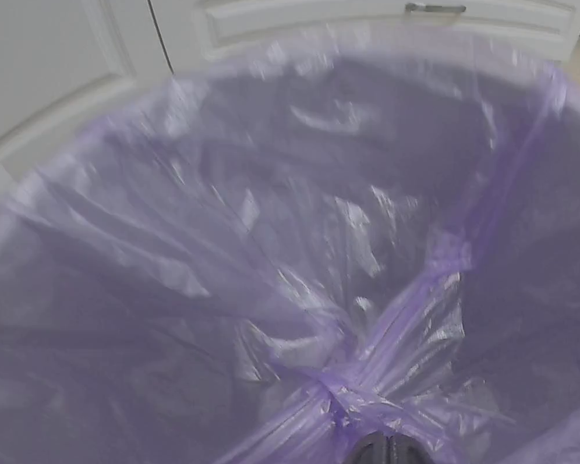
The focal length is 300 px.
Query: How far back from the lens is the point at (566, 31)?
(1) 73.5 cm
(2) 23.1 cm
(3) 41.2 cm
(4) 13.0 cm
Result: 3
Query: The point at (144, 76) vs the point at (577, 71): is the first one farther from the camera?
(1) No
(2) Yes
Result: 1
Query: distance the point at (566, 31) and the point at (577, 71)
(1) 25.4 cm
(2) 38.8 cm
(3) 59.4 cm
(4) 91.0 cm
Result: 2
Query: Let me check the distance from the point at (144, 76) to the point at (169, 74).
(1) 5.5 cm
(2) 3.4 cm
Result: 2
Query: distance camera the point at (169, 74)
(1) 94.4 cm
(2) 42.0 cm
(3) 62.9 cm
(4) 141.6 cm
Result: 2
